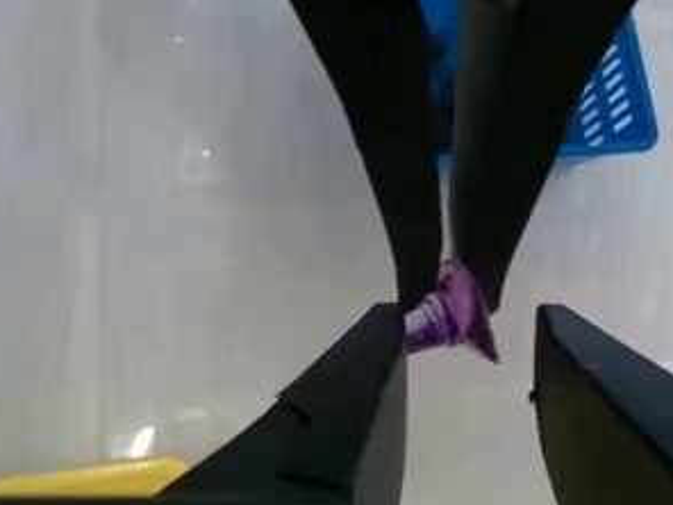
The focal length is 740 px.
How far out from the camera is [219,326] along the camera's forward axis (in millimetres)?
339

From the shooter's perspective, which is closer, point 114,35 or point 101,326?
point 101,326

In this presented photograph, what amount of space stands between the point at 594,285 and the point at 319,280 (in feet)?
0.434

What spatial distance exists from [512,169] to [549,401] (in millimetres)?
34

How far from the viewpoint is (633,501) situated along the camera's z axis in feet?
0.237

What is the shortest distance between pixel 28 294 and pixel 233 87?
13.1 cm

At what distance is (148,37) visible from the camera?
1.213ft

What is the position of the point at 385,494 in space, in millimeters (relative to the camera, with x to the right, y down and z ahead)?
(5, 25, 79)

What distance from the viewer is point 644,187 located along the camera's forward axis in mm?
364

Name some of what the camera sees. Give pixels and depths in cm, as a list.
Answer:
- trinket (449, 310): 12.2 cm

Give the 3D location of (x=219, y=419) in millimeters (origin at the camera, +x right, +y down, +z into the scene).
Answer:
(-49, 71, 330)

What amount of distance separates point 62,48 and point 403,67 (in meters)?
0.310

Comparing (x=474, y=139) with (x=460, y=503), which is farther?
(x=460, y=503)

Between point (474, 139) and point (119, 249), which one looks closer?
point (474, 139)

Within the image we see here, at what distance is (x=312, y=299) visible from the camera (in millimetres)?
344

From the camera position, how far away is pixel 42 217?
34.7 centimetres

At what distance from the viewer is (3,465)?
322mm

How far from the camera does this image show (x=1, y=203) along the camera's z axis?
0.347 meters
